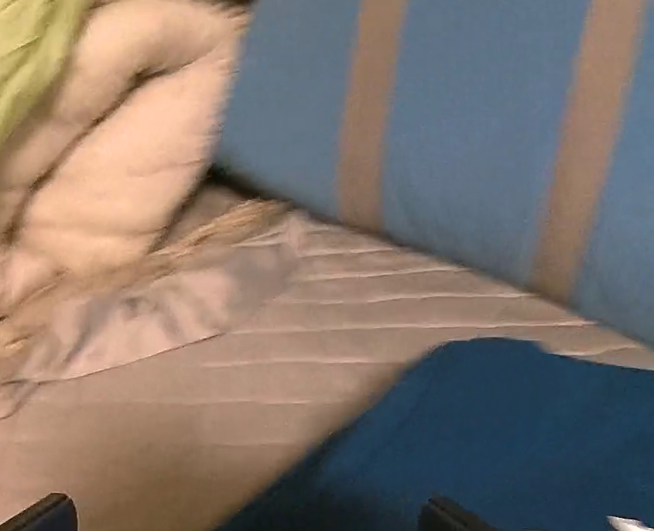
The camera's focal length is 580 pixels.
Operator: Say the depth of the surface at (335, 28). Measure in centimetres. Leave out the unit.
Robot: 52.0
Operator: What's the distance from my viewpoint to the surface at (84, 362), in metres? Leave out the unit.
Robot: 0.423
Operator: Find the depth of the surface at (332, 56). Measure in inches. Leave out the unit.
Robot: 20.6
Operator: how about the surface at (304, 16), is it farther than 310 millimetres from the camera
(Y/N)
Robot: Y
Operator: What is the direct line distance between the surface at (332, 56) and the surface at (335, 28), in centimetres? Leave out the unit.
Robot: 2.9
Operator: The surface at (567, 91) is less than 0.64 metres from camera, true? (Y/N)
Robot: Y
